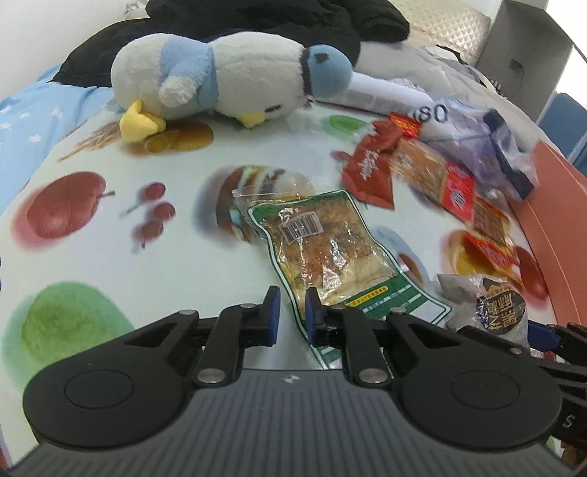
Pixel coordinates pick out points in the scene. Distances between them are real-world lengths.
Operator: Straight-line distance, the spot at (143,252) to the spot at (126,154)? No need to be exact. Say it as you would aloud.
Robot: thirteen centimetres
Operator: What is the distance between the camera and the spot at (204,197)? No need to be exact. Say it as you would aloud.
Robot: twenty-two centimetres
Operator: Give an estimate of the distance between the spot at (204,197) and the spot at (150,300). No need to be exact. Say it as you would aloud.
Robot: ten centimetres
Operator: I want the one farther from the camera, the spot at (150,300) or the spot at (136,218).
Robot: the spot at (136,218)
Operator: What's the distance to the spot at (143,252) from the camera position? No need to be exact. Say it as you would aloud.
Robot: seventeen centimetres
Operator: What depth would a depth sensor at the camera report for the spot at (126,154)? No need to be exact. Say it as you would aloud.
Robot: twenty-three centimetres
Operator: Give me the depth of the spot at (458,74). No need to be exact. Say it as you would aloud.
Robot: sixty-six centimetres
Operator: From the spot at (458,74), how far is the spot at (84,320)? No need to be exact. Say it as you would aloud.
Robot: one hundred two centimetres
